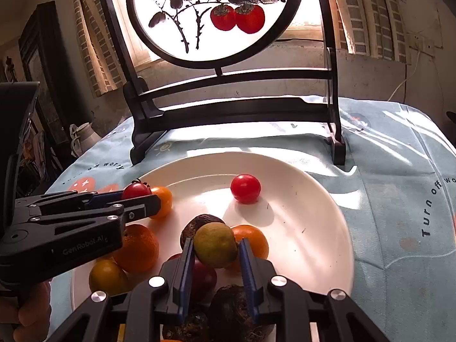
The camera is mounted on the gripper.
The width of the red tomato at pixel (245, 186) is 3.0 centimeters.
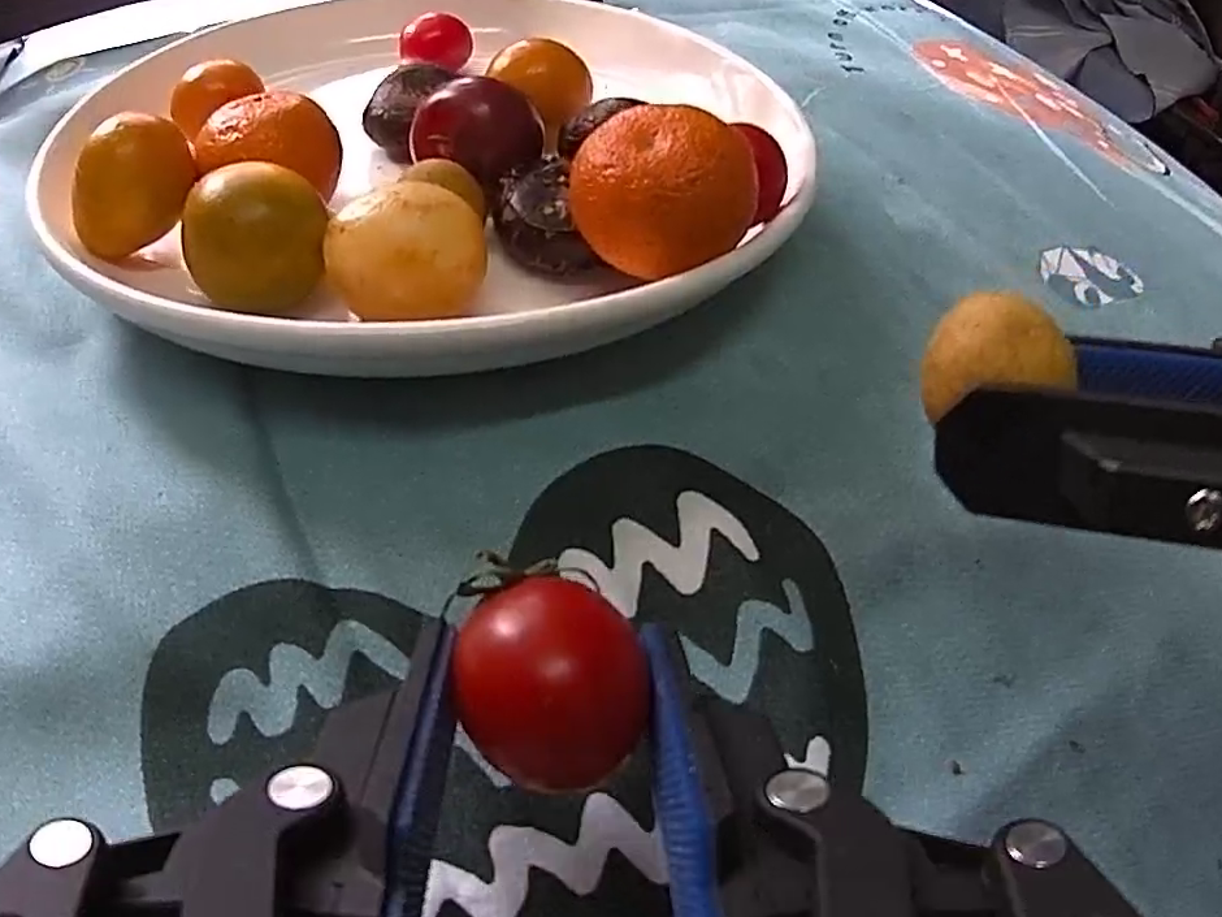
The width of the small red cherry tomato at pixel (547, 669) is 2.9 centimeters.
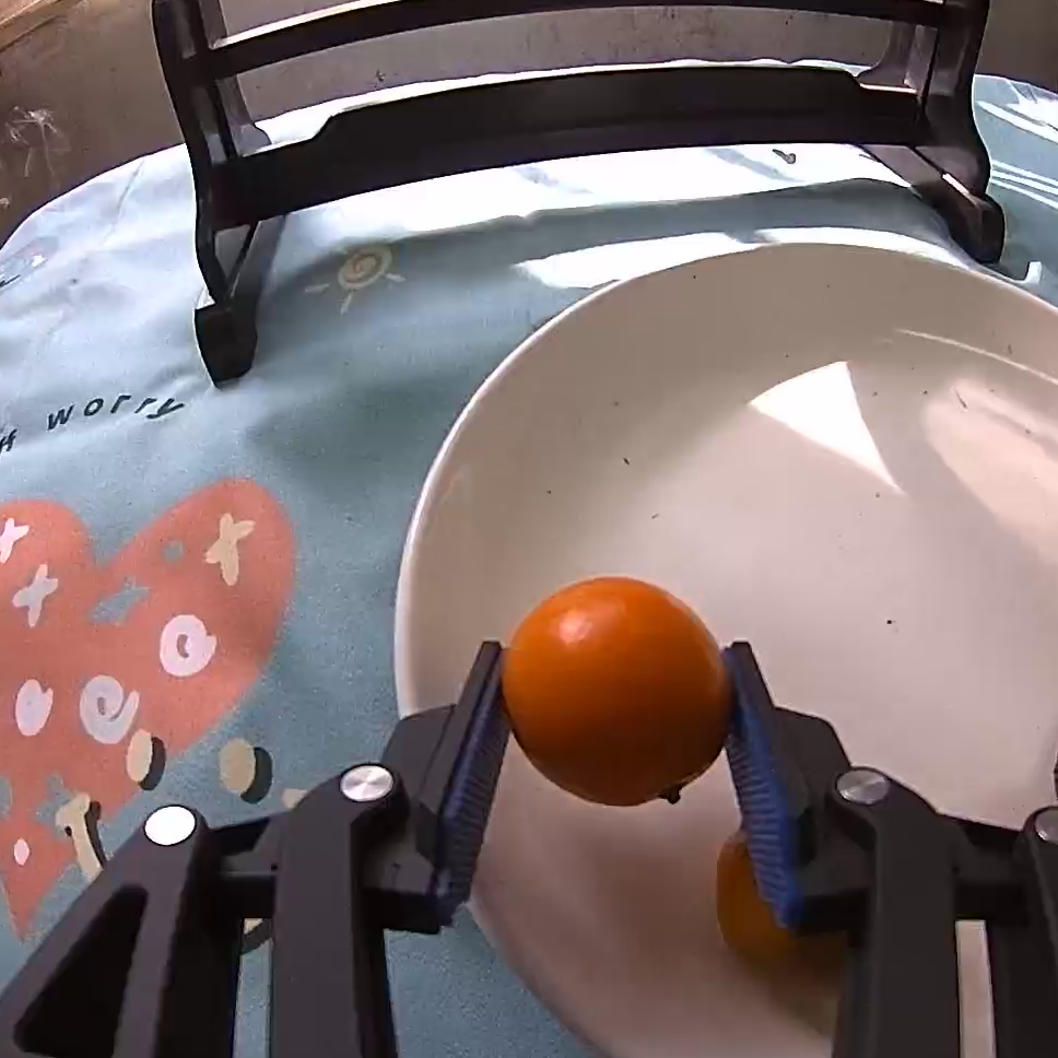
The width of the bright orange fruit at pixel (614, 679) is 3.5 centimeters.
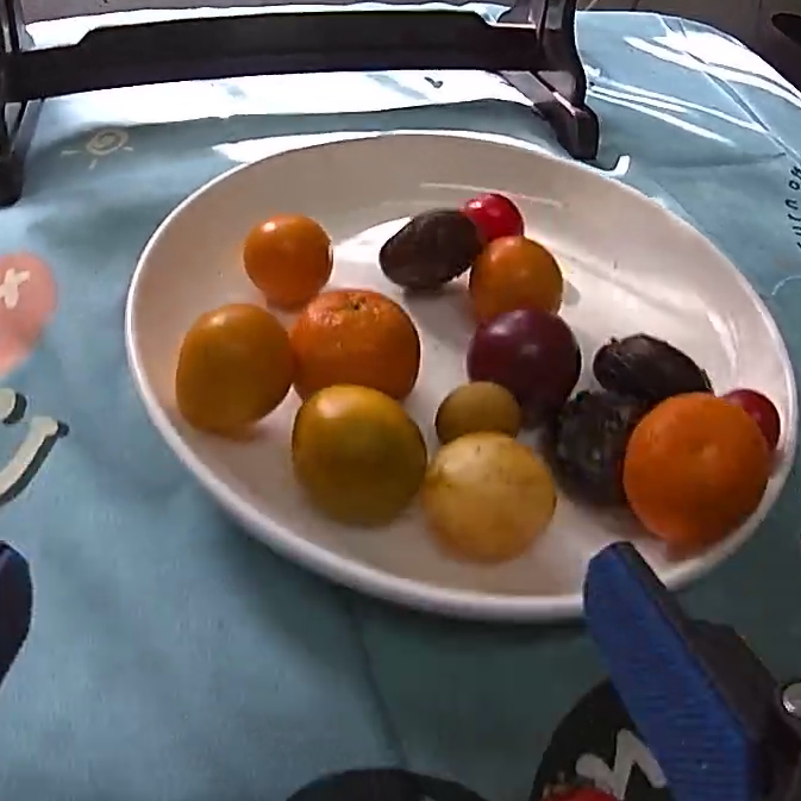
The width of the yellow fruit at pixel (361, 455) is 3.9 centimeters.
